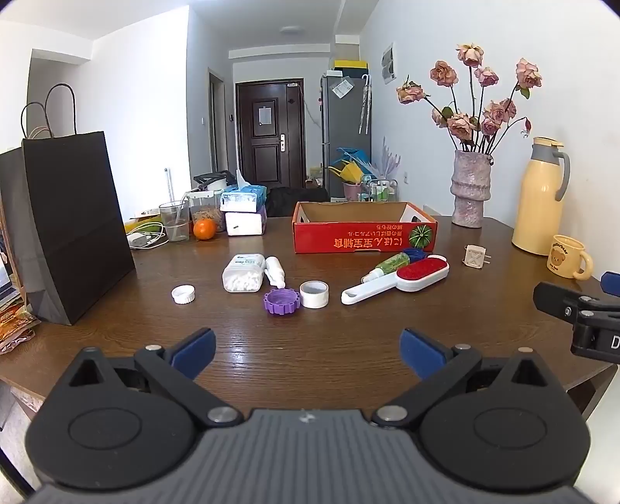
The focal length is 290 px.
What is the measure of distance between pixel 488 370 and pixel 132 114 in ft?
11.31

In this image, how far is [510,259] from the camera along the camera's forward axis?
0.58 metres

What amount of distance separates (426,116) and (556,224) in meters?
1.33

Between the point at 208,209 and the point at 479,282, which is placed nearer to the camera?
the point at 479,282

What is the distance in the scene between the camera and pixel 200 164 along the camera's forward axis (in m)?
3.10

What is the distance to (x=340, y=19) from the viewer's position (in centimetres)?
258.5

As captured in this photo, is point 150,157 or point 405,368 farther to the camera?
point 150,157

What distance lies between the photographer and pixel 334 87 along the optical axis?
2.86 m

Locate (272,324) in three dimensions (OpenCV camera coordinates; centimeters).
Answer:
(-5.2, 9.2, 39.8)

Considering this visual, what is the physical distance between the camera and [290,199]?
2.07m

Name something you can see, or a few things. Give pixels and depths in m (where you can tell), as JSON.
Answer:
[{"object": "tabletop", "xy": [310, 349], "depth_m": 0.348}, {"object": "blue cap", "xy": [415, 254]}, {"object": "red box", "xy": [364, 229], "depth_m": 0.610}, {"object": "small white bottle", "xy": [275, 271], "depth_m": 0.502}]

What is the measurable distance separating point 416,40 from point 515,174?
1.35m

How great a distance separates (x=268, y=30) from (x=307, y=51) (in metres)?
0.92

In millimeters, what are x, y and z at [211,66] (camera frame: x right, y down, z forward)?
(-1306, -2575, 3110)

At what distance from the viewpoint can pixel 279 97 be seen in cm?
435.4

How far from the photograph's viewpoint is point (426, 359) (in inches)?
4.27

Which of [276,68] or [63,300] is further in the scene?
[276,68]

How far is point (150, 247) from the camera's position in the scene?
716mm
